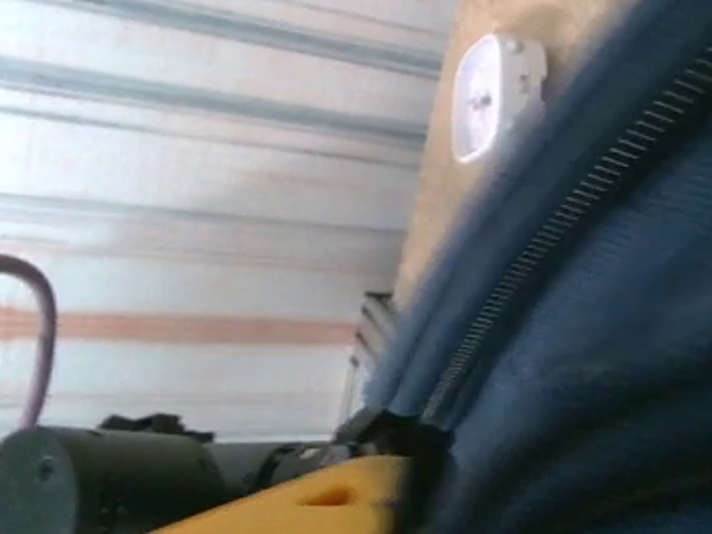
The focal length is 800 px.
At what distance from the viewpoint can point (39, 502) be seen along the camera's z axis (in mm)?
256

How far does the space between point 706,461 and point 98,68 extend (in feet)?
2.34

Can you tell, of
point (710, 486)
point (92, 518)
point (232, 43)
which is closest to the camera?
point (710, 486)

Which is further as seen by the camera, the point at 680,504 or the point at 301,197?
the point at 301,197

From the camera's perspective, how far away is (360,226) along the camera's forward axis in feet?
2.75

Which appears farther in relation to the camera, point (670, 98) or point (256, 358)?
point (256, 358)

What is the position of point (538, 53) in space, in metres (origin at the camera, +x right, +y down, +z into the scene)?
(0.130, -0.152, 0.549)

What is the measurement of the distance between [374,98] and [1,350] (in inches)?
16.32

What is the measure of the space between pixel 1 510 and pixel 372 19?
59.7 cm

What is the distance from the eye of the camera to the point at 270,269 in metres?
0.83

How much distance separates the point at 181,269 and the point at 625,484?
0.75 m

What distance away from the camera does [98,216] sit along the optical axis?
757 millimetres

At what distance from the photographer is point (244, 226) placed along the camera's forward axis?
0.80m

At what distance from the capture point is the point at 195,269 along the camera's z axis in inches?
31.69

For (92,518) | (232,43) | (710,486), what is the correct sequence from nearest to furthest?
1. (710,486)
2. (92,518)
3. (232,43)

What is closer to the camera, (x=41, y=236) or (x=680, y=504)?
(x=680, y=504)

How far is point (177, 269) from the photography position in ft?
2.62

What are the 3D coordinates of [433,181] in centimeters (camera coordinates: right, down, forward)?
(7.2, -7.9, 73.7)

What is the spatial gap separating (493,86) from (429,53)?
25.5 cm

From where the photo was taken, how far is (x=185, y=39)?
72.0 cm

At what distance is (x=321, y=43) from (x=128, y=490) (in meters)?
0.57

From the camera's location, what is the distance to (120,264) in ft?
2.56

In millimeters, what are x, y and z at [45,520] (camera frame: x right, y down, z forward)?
(-89, 73, 252)
